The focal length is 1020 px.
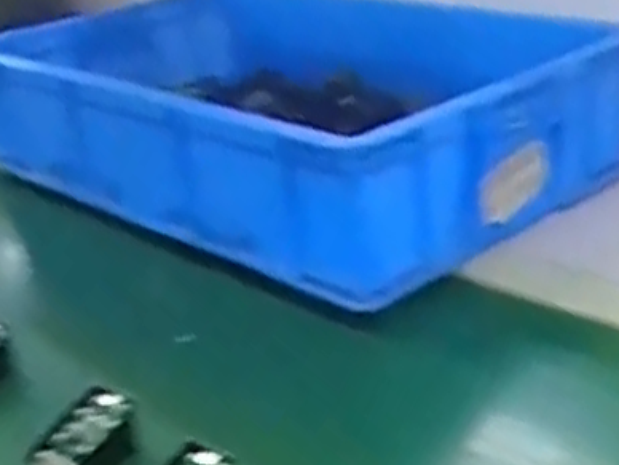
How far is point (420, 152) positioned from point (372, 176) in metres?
0.045

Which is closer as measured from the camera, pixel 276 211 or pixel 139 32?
pixel 276 211

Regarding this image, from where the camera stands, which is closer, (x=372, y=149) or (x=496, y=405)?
(x=372, y=149)

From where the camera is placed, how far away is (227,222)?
889 millimetres

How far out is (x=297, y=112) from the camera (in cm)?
122.7

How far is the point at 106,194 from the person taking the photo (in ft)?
3.560

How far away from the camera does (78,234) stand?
109.4 cm

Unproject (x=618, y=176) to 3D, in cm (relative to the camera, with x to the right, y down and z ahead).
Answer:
(29.4, -5.3, 95.6)

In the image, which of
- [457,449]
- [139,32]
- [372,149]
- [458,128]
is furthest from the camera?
[139,32]

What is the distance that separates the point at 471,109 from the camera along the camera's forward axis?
889mm

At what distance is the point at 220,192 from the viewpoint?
0.884 m

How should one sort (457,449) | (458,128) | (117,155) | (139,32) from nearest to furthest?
(458,128), (457,449), (117,155), (139,32)

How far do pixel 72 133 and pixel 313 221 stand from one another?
15.06 inches

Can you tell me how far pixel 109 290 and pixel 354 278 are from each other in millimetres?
351

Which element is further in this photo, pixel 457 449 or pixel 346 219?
pixel 457 449

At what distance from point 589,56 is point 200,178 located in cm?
38.8

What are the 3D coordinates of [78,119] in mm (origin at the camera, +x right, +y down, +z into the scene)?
(-234, -115, 1061)

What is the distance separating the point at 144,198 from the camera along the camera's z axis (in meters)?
1.016

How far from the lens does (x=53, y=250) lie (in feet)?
3.702

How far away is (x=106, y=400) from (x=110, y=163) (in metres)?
0.428

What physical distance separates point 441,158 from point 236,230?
19.4 cm

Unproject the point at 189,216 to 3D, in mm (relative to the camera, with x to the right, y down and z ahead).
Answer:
(-106, -14, 912)

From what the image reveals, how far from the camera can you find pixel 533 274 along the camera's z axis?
81.6cm
